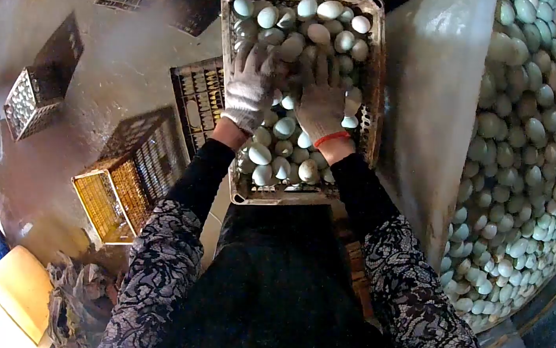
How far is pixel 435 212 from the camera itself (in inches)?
10.88

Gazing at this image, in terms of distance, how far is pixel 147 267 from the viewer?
0.233 meters

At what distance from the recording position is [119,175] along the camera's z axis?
1053mm

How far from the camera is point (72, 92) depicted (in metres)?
0.967

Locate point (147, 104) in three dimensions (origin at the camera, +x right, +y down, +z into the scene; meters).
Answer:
(-0.660, -0.364, 1.065)

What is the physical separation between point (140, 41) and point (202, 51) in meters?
0.367

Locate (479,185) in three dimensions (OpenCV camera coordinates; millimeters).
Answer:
(349, 14, 308)

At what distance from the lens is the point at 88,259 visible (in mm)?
1508

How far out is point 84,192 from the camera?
3.370 ft

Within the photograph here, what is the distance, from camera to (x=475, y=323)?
39.5 centimetres

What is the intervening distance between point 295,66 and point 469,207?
1.363 feet

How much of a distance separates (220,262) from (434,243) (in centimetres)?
41.2

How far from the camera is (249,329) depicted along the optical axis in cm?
41.1

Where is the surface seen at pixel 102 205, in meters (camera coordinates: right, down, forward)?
(-1.050, 0.171, 1.160)

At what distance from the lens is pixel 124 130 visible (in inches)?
42.91

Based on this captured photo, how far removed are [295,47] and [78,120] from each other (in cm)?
135.5
